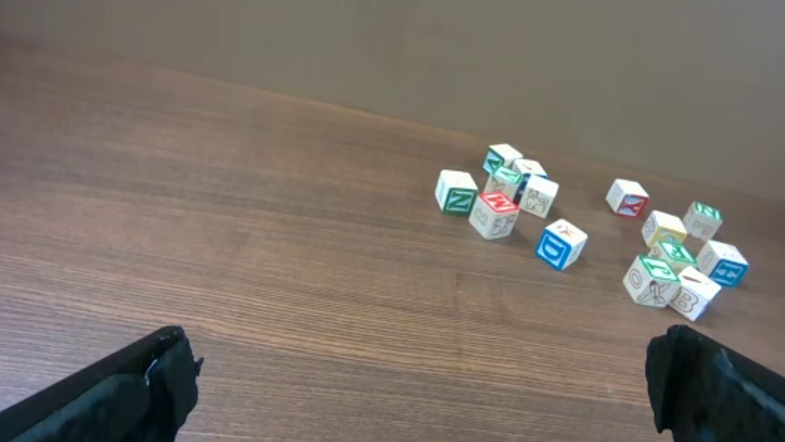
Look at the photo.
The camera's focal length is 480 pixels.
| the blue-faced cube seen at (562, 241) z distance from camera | 41.6cm |
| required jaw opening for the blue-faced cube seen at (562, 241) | 3.5cm |
